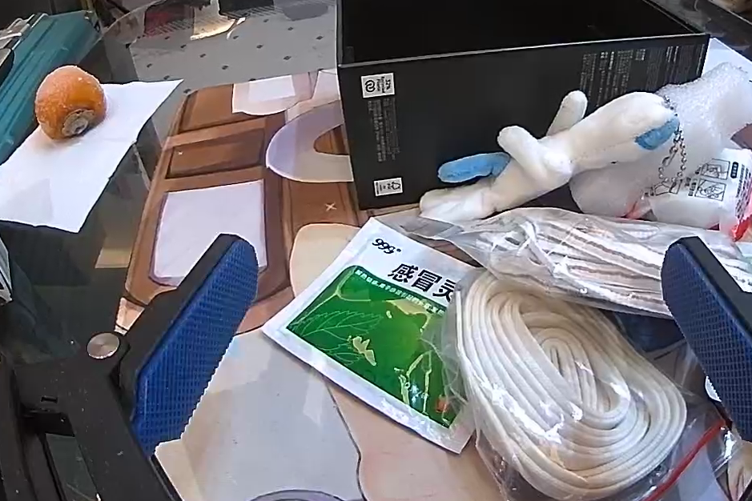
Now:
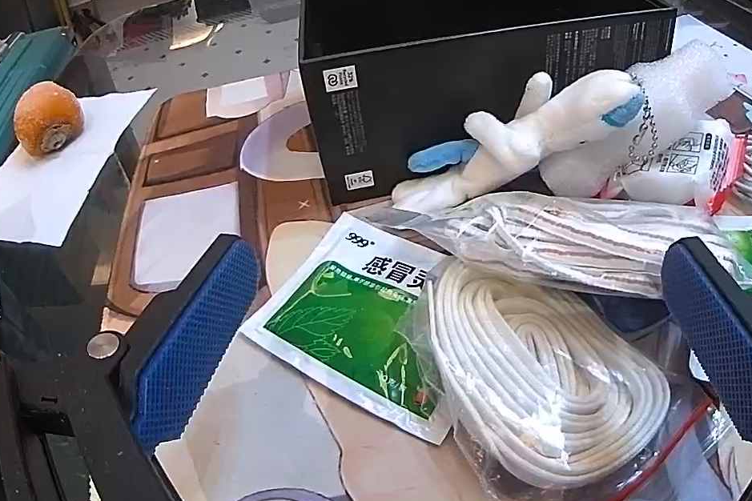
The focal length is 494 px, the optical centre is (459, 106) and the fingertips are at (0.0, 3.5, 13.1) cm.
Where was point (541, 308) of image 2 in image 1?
[567, 323]
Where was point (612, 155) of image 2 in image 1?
[642, 176]
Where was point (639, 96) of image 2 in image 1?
[673, 120]
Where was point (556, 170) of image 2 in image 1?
[588, 188]
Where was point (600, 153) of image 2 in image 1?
[630, 173]
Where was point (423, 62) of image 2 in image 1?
[460, 73]
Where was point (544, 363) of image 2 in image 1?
[567, 377]
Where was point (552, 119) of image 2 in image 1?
[585, 138]
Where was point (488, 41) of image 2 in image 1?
[526, 56]
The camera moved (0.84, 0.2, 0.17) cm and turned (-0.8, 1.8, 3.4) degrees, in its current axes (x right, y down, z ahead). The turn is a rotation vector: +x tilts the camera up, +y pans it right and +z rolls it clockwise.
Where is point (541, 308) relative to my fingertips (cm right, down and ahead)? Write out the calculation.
Same point in image 1: (567, 323)
Lens distortion: too large to triangulate
Depth by eye ≈ 14.9 cm
Right of the camera ≈ 2.7 cm
Down from the camera ≈ 6.6 cm
From the fingertips = (right, down, depth) − fingertips = (2.7, 6.6, 14.9) − (0.0, 3.5, 13.1) = (2.7, 3.1, 1.8) cm
Between the fingers? no
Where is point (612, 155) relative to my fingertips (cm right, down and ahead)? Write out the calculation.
Same point in image 1: (642, 176)
Lens distortion: too large to triangulate
Depth by eye ≈ 19.4 cm
Right of the camera ≈ 6.2 cm
Down from the camera ≈ 2.0 cm
From the fingertips = (right, down, depth) − fingertips = (6.2, 2.0, 19.4) − (0.0, 3.5, 13.1) = (6.2, -1.5, 6.3) cm
Between the fingers? no
